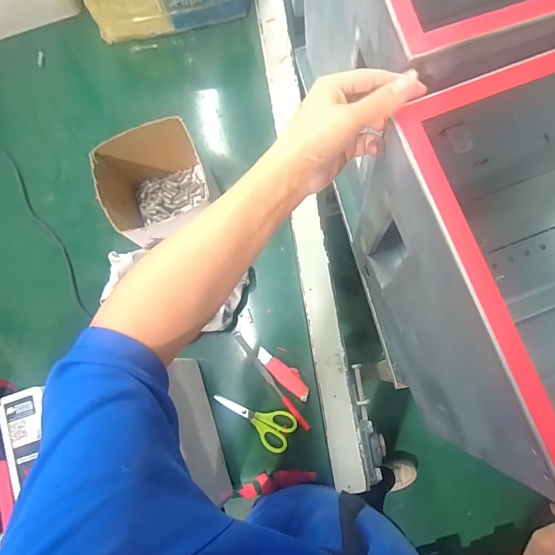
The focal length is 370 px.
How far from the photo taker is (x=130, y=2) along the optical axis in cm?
66.9

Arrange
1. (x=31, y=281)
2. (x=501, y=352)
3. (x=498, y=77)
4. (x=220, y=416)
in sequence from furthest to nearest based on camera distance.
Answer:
(x=31, y=281) → (x=220, y=416) → (x=498, y=77) → (x=501, y=352)

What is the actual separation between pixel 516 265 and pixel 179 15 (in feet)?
2.259

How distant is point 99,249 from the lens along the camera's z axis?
2.070ft

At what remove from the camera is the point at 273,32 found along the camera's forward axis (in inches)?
26.95

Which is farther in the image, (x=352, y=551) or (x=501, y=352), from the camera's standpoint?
(x=352, y=551)

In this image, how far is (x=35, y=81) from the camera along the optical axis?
2.401 ft

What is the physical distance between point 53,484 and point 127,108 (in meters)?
0.665

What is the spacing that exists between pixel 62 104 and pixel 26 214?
202 mm

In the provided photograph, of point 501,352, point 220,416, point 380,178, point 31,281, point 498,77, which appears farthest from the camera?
point 31,281

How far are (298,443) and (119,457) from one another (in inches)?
13.93

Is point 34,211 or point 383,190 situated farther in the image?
point 34,211

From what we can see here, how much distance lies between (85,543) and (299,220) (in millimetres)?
484

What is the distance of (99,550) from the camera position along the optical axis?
0.578 feet

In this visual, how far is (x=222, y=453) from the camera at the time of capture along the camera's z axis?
0.521 meters

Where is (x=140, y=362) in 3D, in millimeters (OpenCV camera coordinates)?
(-94, 62, 264)

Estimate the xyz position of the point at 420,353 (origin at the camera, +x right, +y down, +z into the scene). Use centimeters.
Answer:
(16.8, 8.9, 40.4)

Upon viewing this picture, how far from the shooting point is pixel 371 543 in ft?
1.248

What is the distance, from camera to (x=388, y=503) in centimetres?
108.1

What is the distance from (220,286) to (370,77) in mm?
191

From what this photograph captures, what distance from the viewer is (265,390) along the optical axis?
1.774ft

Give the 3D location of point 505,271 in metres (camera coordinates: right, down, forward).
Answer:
(0.354, -0.008, 0.540)

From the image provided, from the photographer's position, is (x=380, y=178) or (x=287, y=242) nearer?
(x=380, y=178)
